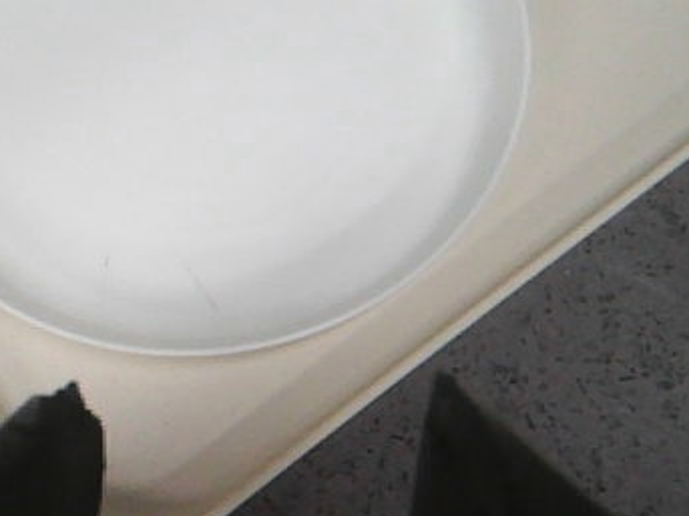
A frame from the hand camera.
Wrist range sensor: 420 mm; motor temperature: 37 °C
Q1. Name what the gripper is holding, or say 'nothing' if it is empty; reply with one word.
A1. Nothing

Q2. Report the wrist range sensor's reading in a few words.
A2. 420 mm

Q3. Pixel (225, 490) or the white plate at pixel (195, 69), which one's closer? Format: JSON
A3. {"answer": "pixel (225, 490)"}

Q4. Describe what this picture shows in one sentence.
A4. A white round plate sits on a cream tray with a raised edge, on a dark speckled surface, with two dark, blurry gripper fingers at the bottom of the view.

